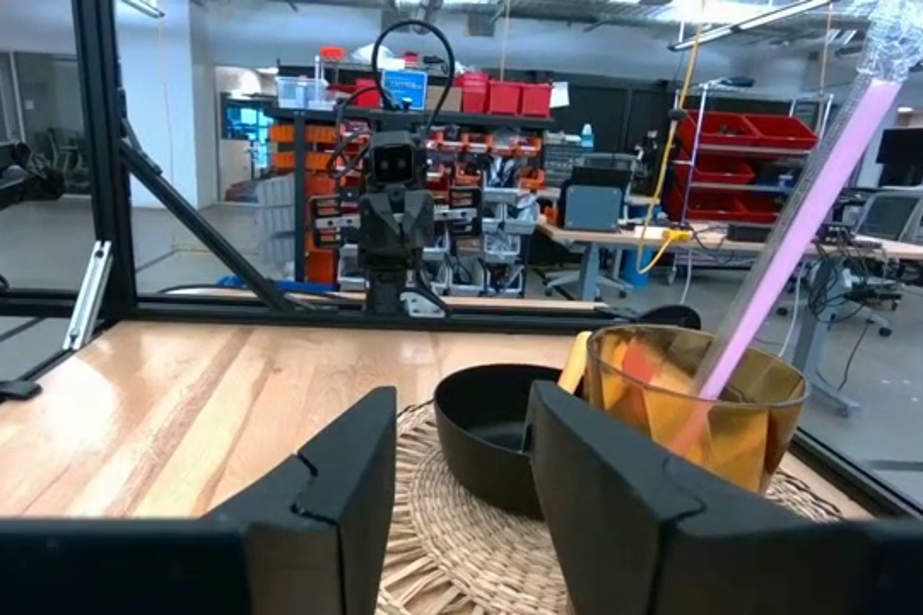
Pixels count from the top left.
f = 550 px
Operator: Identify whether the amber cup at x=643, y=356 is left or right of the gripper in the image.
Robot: right
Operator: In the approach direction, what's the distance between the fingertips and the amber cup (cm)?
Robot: 15.2
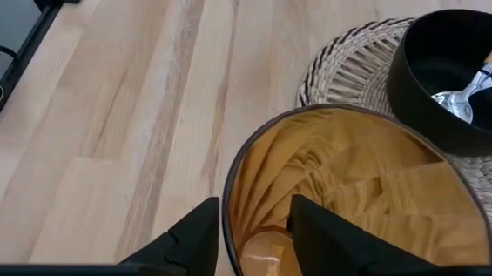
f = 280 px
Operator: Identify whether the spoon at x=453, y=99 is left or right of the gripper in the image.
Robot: right
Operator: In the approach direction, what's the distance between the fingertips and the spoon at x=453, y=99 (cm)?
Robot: 19.5
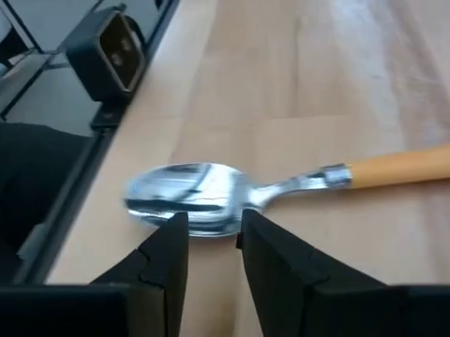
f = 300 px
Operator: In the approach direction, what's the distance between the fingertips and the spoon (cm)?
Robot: 2.0
